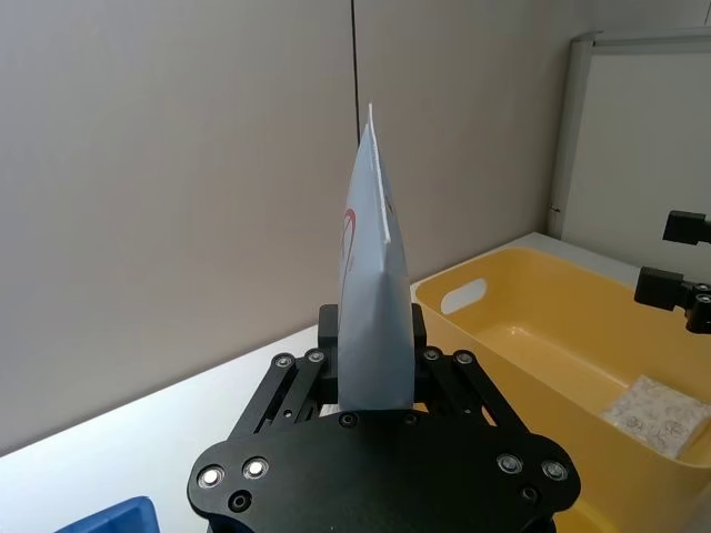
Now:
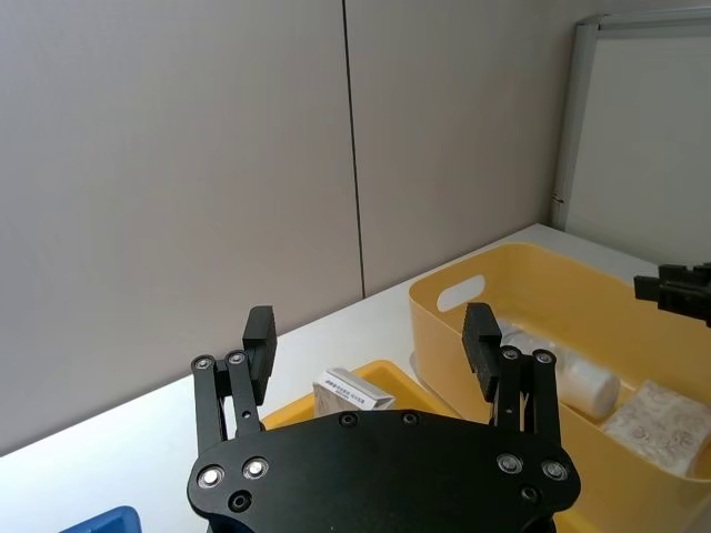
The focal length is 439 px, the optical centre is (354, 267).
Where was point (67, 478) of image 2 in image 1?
[80, 471]
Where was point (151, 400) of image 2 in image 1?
[160, 397]
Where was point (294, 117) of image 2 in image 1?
[305, 123]
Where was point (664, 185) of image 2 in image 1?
[657, 195]
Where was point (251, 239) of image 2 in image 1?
[261, 241]
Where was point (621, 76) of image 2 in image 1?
[614, 90]
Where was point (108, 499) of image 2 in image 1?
[121, 491]
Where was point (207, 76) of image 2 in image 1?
[224, 83]
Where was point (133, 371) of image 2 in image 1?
[144, 368]
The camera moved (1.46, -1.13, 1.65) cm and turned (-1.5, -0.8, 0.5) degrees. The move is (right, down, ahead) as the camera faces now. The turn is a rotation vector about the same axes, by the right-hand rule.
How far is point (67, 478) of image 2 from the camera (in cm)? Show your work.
In image 1: (80, 471)
Lens distortion: small
With the camera's turn undone = (80, 471) rotated by (1.5, 0.8, -0.5) degrees = (93, 458)
Shift in x = 93 - 67 = 26 px
Pixels from centre = 93 - 354 = -261 px
Depth = (focal length · move right - pixels from centre · move ahead) / shift = (439 · 1.46 - (-261) · 1.65) / 26 = (640.94 - (-430.65)) / 26 = 1071.59 / 26 = 41.2 cm
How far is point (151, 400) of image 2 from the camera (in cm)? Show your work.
In image 1: (160, 397)
Lens distortion: small
With the camera's turn undone = (160, 397) rotated by (1.5, 0.8, -0.5) degrees = (170, 385)
Shift in x = 170 - 151 = 19 px
Pixels from centre = 170 - 354 = -184 px
Depth = (focal length · move right - pixels from centre · move ahead) / shift = (439 · 1.46 - (-184) · 1.65) / 19 = (640.94 - (-303.6)) / 19 = 944.54 / 19 = 49.7 cm
